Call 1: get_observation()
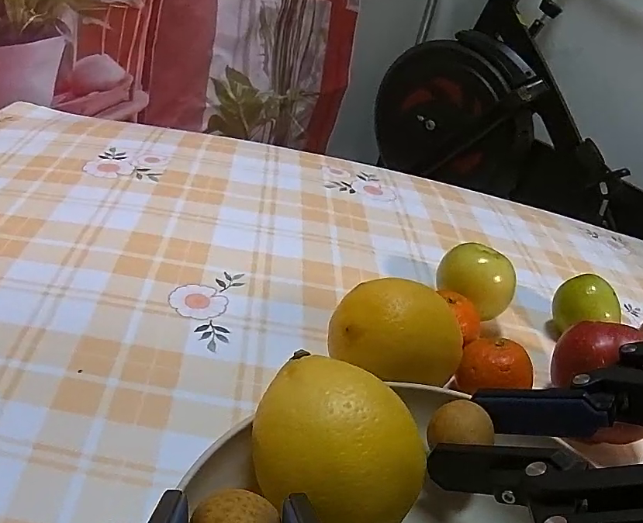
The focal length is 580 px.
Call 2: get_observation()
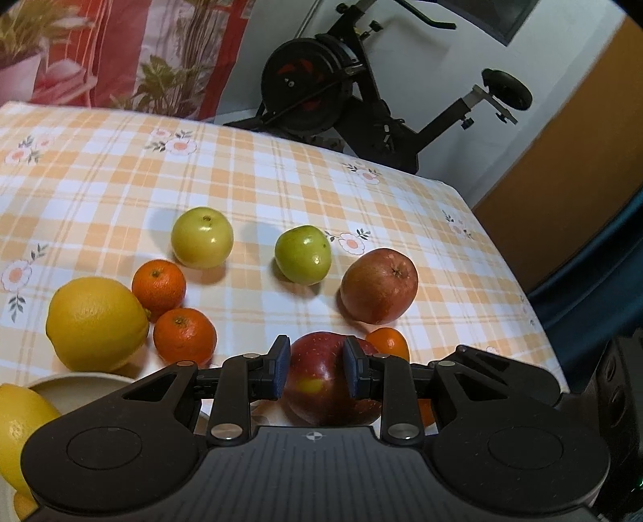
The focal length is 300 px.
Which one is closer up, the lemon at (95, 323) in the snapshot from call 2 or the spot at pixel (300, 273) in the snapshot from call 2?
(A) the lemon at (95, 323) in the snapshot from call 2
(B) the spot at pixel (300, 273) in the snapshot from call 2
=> A
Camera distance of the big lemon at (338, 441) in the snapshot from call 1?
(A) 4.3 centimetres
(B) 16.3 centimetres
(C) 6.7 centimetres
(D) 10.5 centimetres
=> B
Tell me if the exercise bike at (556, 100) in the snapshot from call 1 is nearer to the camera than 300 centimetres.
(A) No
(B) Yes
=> B
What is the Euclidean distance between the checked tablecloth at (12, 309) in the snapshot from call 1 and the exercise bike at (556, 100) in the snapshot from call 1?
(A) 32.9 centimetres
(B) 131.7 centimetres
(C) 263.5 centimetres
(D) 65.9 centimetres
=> B
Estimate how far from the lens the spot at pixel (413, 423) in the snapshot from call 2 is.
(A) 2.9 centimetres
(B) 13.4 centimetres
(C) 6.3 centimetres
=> C
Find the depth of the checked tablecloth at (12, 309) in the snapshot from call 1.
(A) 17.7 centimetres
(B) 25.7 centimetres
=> B
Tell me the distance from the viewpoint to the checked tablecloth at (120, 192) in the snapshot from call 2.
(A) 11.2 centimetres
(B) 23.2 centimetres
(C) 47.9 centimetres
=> B
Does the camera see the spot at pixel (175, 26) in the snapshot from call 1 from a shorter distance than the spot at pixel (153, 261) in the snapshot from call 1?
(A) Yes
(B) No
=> B
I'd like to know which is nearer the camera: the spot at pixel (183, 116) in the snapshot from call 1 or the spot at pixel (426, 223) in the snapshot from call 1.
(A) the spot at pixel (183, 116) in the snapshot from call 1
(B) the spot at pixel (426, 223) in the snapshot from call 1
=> B
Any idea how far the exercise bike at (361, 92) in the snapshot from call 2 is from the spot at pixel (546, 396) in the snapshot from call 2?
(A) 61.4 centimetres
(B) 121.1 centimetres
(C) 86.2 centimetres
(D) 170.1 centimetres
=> B
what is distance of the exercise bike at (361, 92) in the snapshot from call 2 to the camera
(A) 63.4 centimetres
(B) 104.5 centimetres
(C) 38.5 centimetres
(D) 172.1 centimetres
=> B
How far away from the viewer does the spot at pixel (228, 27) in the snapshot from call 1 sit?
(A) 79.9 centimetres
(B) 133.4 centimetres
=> A
